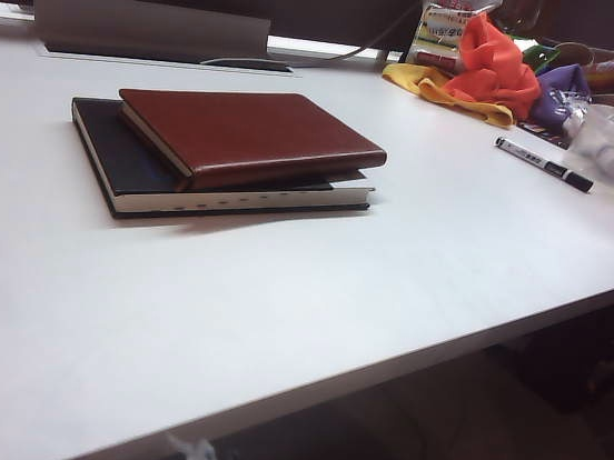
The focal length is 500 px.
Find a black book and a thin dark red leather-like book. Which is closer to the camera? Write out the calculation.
Black book: at (136, 180), depth ≈ 38.2 cm
Thin dark red leather-like book: at (227, 139), depth ≈ 42.9 cm
Comparison: 38.2 < 42.9
Closer to the camera: black book
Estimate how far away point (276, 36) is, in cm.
90.4
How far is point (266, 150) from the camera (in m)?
0.430
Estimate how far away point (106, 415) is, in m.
0.244
